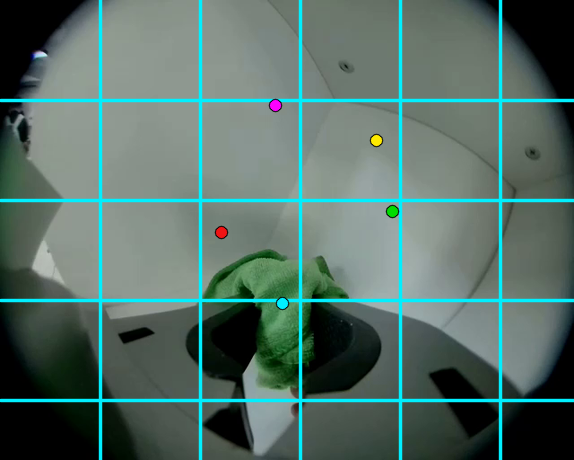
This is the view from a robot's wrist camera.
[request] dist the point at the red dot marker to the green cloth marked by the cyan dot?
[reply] About 4.4 inches.
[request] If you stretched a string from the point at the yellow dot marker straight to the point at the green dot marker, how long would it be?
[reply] About 3.3 inches.
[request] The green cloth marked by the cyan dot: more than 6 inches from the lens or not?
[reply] No.
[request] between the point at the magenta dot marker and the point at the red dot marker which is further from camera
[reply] The point at the red dot marker.
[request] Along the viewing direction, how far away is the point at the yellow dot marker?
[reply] About 4.8 inches.
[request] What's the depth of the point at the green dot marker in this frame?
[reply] About 4.7 inches.
